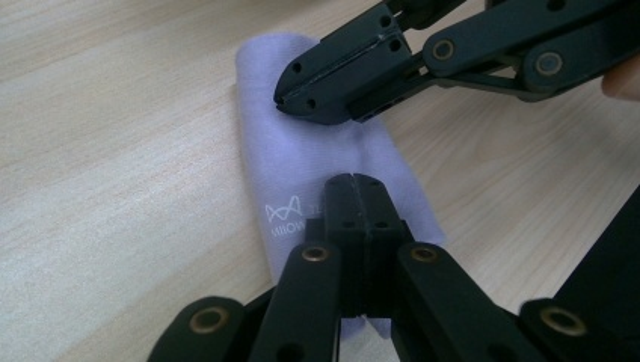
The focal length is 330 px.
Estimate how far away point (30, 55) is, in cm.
10.8
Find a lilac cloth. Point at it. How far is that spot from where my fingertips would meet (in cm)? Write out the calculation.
Where the fingertips would meet: pixel (348, 202), depth ≈ 11.4 cm
Lilac cloth: pixel (299, 153), depth ≈ 9.3 cm
Forward = object depth - fingertip depth = 9.3 - 11.4 = -2.1 cm
Right of the fingertips ≈ -1.5 cm
Down from the fingertips ≈ -1.5 cm
Straight-line distance = √(forward² + right² + down²) = √((-2.1)² + (-1.5)² + (-1.5)²) = 3.0 cm
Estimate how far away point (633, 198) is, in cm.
18.8
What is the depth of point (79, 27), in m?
0.114
